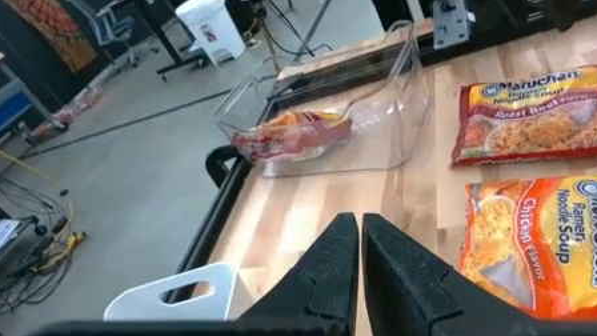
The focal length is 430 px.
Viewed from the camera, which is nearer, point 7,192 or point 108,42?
point 7,192

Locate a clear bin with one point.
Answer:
[385,112]

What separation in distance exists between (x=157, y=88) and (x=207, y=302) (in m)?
4.640

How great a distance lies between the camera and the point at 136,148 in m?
3.611

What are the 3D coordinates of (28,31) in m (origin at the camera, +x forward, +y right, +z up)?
(5.083, -3.127, 1.588)

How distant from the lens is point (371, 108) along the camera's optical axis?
45.5 cm

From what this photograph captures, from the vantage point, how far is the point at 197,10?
403.1 cm

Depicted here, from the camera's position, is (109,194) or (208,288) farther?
(109,194)

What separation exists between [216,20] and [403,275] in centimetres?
432.9

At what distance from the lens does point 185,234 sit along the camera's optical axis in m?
2.305

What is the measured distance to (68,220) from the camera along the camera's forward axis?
3.089 meters

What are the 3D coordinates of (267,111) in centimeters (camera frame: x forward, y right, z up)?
(73.3, -5.2, 9.6)

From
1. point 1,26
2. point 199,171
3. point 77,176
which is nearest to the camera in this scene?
point 199,171

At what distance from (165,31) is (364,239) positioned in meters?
5.675

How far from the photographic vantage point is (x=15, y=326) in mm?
2378

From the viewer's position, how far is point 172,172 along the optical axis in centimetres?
296.0

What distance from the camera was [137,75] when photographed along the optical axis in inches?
218.79

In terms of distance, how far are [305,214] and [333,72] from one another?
0.314 m
